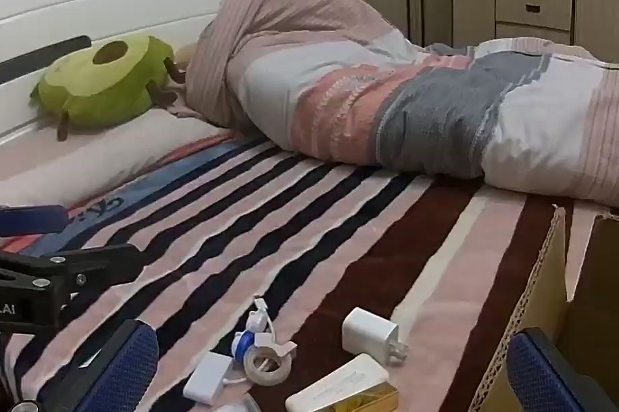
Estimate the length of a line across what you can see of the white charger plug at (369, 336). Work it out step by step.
Real size ~ 6.0 cm
Edge pixels: (341, 325), (406, 350)
Size in pixels = sqrt((406 - 341)**2 + (350 - 325)**2) = 70 px
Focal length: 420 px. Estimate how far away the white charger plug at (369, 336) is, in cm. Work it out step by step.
Distance from the camera = focal length * real size / size in pixels = 420 * 6.0 / 70 = 36.0 cm
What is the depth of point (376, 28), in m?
1.069
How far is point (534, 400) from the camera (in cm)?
8.8
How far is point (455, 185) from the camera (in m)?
0.639
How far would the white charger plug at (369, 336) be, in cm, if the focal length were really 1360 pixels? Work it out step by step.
Distance from the camera = focal length * real size / size in pixels = 1360 * 6.0 / 70 = 116.6 cm
